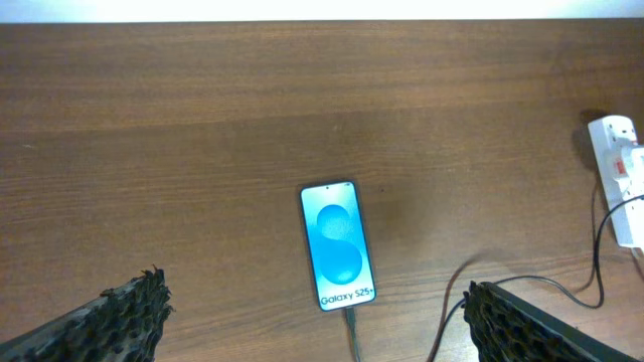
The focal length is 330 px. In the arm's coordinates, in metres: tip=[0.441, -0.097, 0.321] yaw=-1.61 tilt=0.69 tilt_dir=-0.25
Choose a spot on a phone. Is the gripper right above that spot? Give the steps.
Phone: pixel (340, 262)
Where the gripper would land: (277, 262)
Error right in the picture ≈ 0.079 m
Error up in the picture ≈ 0.000 m
Picture right, in the arm's axes = (cos(yaw), sin(yaw)) = (cos(-1.61), sin(-1.61)) = (-0.039, -0.999)
Picture up, in the arm's axes = (-sin(yaw), cos(yaw)) = (0.999, -0.039)
Move = error right × picture right + error up × picture up = 0.079 × (-0.039, -0.999) + 0.000 × (0.999, -0.039) = (-0.003, -0.079) m
New position = tip + move = (0.441, -0.097) + (-0.003, -0.079) = (0.438, -0.176) m
Length of the move = √((-0.003)² + (-0.079)²) = 0.079 m
Lined up (within 0.02 m)? 0.079 ≥ 0.02, so no
